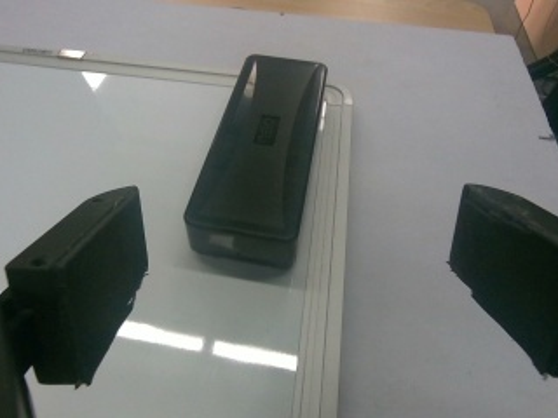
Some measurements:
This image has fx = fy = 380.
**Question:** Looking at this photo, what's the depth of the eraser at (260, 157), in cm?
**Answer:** 18.1 centimetres

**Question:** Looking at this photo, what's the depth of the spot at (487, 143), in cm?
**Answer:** 24.9 centimetres

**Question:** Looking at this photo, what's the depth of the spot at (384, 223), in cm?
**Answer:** 20.9 centimetres

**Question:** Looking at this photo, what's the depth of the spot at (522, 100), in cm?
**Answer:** 27.6 centimetres

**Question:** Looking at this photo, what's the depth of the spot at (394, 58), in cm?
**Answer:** 30.0 centimetres

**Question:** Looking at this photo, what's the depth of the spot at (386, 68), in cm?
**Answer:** 29.1 centimetres

